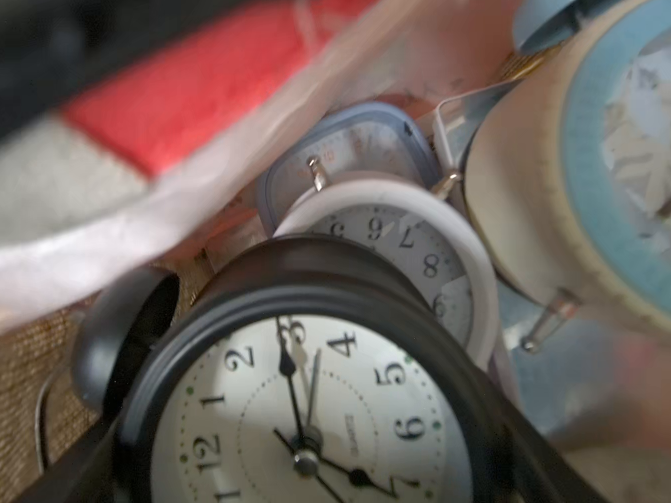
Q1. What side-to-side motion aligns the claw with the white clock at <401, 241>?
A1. right by 3.7 centimetres

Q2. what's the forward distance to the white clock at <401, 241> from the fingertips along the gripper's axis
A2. 3.6 centimetres

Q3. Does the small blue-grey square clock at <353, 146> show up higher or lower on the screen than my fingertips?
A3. higher

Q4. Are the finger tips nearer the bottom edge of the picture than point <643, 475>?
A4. no

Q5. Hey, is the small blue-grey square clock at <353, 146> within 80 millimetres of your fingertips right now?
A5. no

